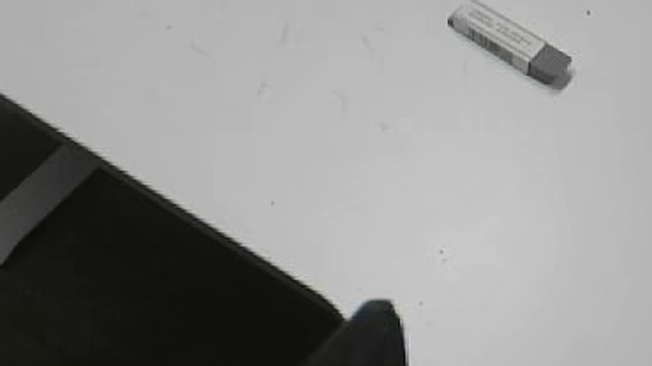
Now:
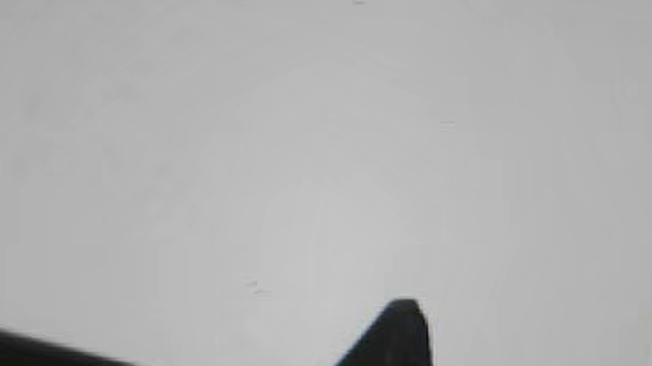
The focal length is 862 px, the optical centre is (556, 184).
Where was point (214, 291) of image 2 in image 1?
[403, 249]
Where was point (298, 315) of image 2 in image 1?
[473, 292]
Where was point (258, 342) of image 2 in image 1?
[432, 307]
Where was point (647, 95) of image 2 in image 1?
out of view
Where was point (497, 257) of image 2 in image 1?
out of view
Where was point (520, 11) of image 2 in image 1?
out of view
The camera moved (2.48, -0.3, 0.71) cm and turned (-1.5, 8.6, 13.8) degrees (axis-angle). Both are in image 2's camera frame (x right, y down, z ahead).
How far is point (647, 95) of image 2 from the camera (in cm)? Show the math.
Match in image 1: out of view, so can't triangulate
Depth ≈ 40.0 cm
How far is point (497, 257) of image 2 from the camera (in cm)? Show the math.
Match in image 1: out of view, so can't triangulate
Depth ≈ 35.5 cm
